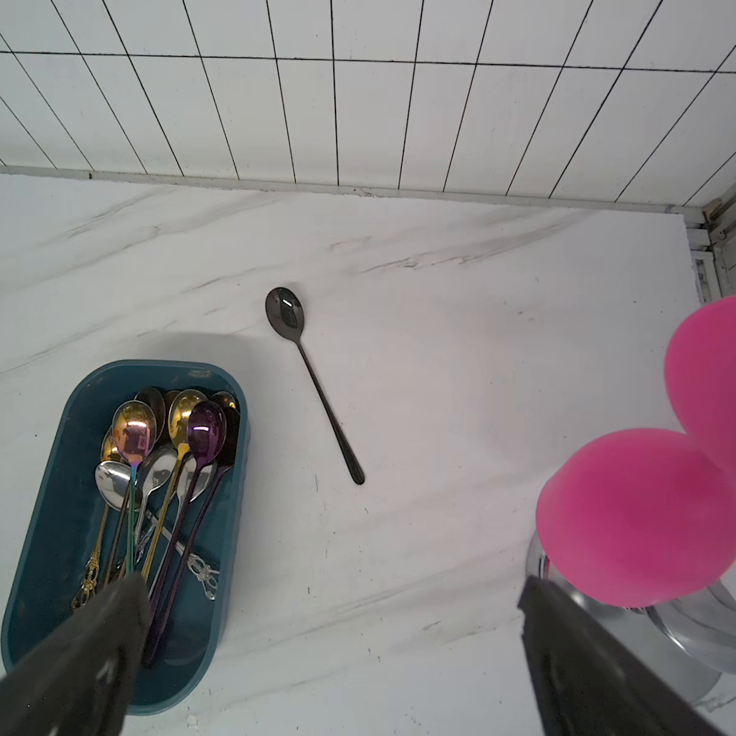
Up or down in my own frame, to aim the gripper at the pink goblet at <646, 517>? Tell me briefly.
Move down.
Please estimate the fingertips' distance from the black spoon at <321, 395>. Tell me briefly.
0.324 meters in a straight line.
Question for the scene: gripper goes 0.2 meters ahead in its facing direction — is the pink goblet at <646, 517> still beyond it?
No.
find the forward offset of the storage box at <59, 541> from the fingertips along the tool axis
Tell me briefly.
Approximately 0.188 meters.
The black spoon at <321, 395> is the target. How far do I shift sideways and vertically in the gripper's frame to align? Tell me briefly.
Go 0.014 meters left and 0.122 meters down.
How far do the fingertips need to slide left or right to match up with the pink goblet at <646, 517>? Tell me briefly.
Roughly 0.142 meters right.
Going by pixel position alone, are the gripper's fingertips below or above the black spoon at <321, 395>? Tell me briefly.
In the 2D image, the gripper's fingertips are below the black spoon at <321, 395>.
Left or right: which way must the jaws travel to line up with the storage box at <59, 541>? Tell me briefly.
Looks like left.
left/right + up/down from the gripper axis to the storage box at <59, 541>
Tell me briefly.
Move the gripper 0.234 meters left and 0.192 meters down.
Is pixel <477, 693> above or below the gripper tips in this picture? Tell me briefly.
Pixel <477, 693> appears below the gripper tips in the picture.
